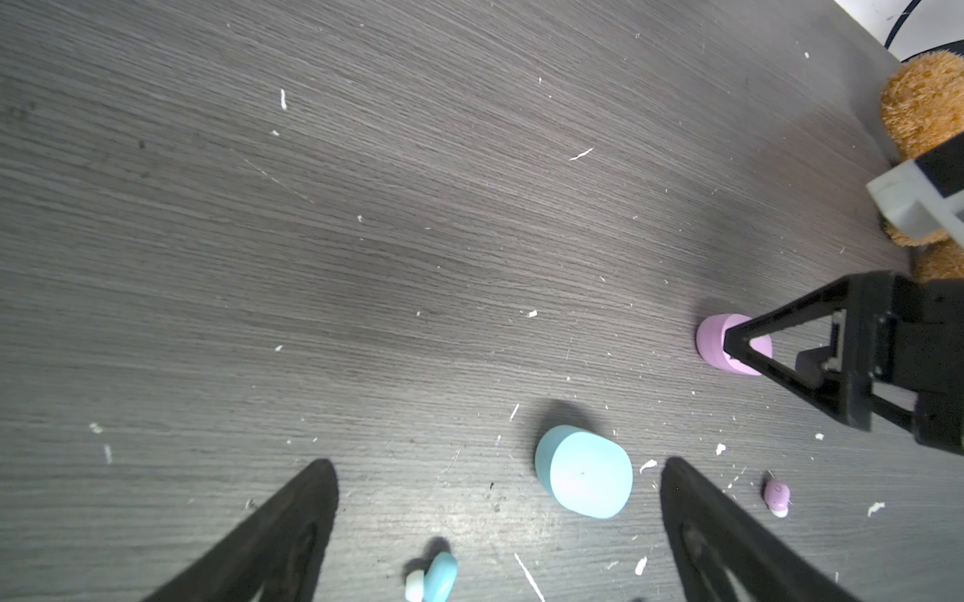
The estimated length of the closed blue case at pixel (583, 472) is 6.1 centimeters.
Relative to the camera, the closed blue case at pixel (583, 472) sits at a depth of 18.7 centimeters.
